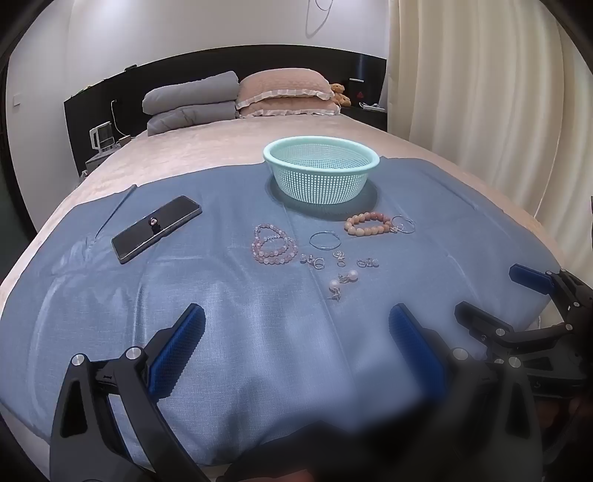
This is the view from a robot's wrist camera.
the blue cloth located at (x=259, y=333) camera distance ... 197 mm
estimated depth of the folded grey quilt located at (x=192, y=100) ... 1097 mm
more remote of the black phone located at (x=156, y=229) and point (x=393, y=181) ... point (x=393, y=181)
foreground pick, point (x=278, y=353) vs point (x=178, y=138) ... point (x=278, y=353)
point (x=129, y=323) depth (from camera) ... 185 mm
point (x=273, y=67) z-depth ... 1382 mm
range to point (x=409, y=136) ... 1403 mm
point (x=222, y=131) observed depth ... 906 mm
